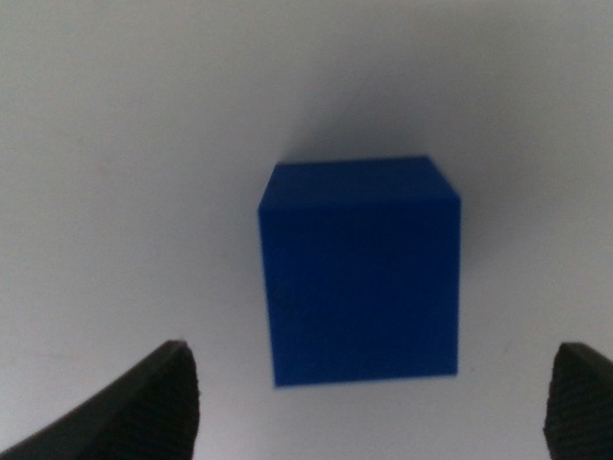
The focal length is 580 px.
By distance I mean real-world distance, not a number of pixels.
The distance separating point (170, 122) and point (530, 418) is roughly 164 millimetres.
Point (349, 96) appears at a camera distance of 174 millimetres.
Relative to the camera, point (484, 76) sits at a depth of 172 millimetres.
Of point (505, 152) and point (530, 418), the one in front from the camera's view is point (505, 152).
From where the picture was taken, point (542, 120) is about 178 millimetres away.
